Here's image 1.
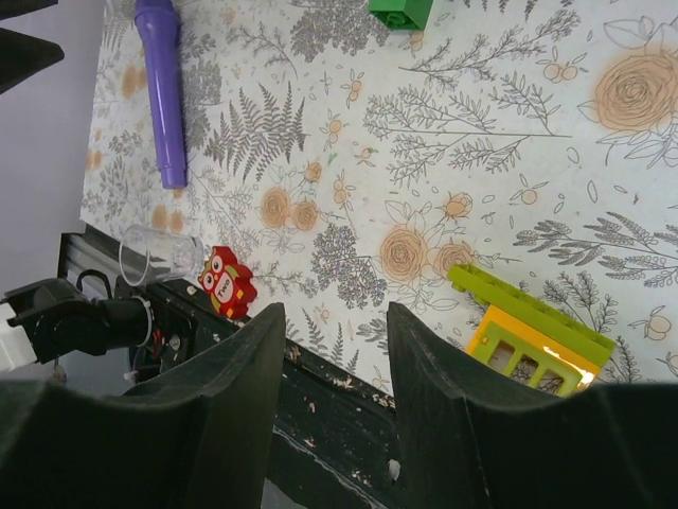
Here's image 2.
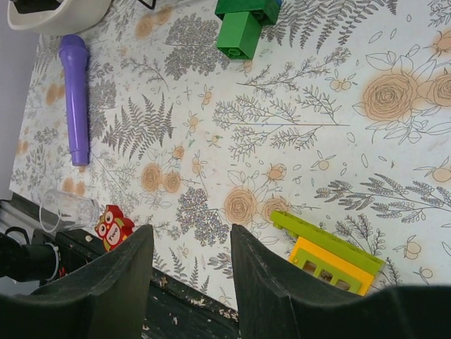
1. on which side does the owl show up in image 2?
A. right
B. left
B
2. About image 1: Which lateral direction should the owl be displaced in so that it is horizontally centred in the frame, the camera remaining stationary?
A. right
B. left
A
